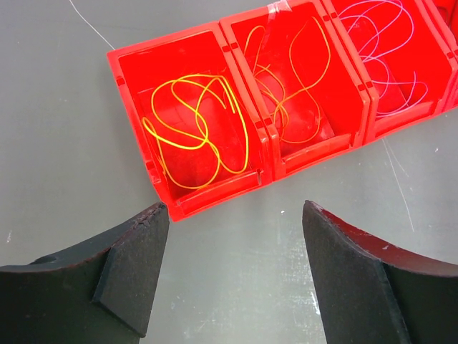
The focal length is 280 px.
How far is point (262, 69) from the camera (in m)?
0.37
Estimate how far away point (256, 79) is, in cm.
37.1
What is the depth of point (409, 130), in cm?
38.5
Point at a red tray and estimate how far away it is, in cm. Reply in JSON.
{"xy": [142, 66], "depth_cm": 29.9}
